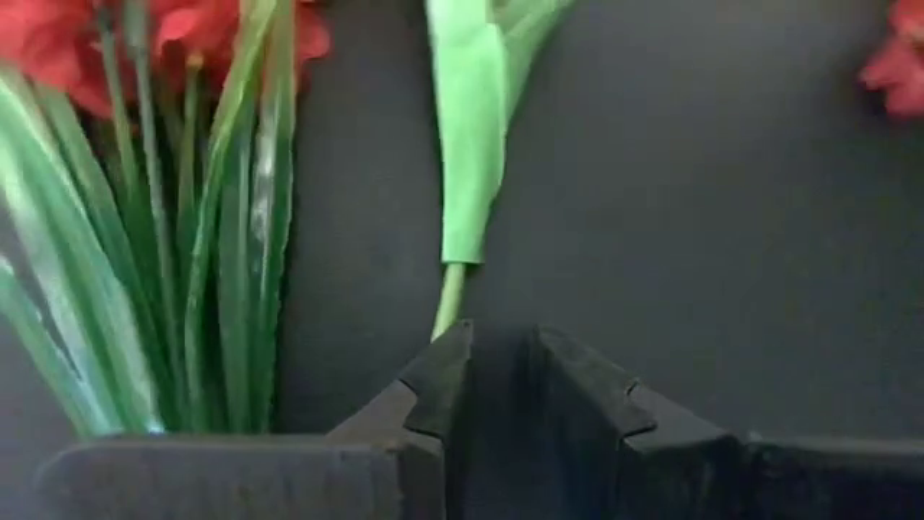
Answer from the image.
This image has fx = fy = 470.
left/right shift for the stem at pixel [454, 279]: Left by 1.3 cm.
